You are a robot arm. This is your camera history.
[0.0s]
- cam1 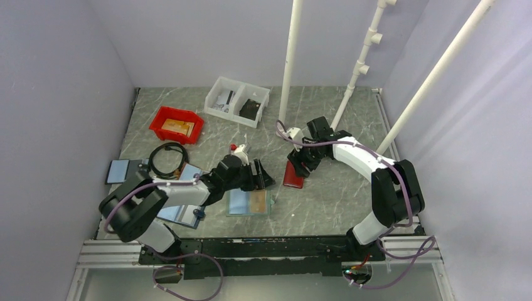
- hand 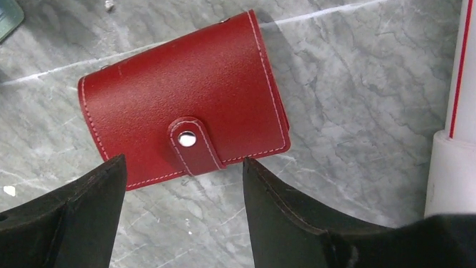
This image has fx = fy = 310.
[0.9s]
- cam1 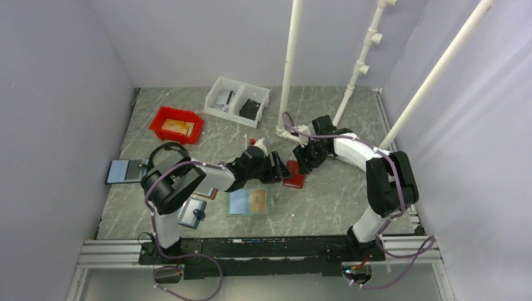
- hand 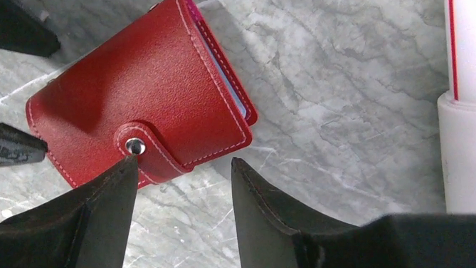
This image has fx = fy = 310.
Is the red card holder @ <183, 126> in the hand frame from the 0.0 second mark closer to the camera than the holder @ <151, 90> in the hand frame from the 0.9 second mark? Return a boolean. False
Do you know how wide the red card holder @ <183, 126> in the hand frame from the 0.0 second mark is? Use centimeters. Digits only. 10.3
